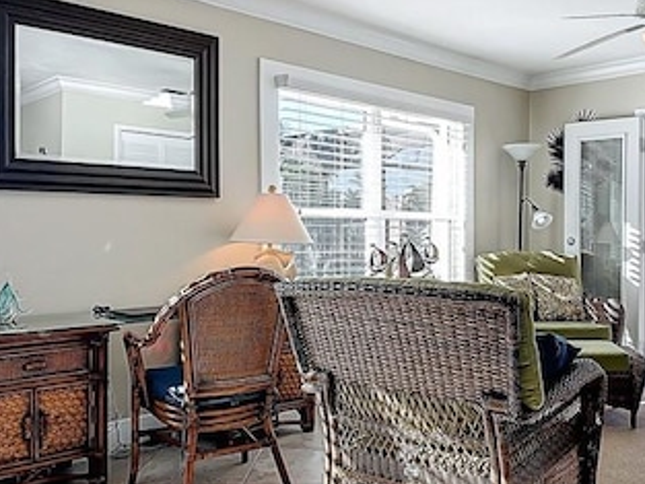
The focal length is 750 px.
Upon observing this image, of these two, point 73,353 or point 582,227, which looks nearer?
point 73,353

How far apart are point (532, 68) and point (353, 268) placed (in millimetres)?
2454

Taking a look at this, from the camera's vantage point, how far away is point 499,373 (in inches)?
77.8

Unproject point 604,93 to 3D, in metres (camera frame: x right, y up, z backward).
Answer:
(2.32, 1.22, -5.97)

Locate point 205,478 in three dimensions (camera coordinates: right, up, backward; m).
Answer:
(-0.52, -1.06, -3.47)

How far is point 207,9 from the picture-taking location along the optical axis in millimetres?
4295

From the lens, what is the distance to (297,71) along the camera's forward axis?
15.5 ft

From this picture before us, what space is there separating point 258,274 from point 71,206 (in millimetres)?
1215

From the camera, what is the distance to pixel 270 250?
14.6ft

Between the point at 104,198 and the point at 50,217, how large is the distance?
285 millimetres

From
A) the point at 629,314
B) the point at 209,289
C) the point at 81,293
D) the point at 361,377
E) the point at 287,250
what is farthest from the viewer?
the point at 629,314

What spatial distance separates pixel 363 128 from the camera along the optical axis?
5.25m

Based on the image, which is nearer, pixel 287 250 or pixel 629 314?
pixel 287 250

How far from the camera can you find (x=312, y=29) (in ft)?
15.7

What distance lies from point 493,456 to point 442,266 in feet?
12.6

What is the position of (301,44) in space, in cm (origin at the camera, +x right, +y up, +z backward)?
(-12, 126, -477)

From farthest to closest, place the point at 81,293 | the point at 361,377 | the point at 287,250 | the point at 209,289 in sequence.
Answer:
1. the point at 287,250
2. the point at 81,293
3. the point at 209,289
4. the point at 361,377

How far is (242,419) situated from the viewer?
3.15 m

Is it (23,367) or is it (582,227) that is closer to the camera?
(23,367)

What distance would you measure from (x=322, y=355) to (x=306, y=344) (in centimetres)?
7

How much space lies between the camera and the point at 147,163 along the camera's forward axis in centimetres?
403

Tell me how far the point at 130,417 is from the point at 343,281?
1.89m

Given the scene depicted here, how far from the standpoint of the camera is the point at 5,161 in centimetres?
354
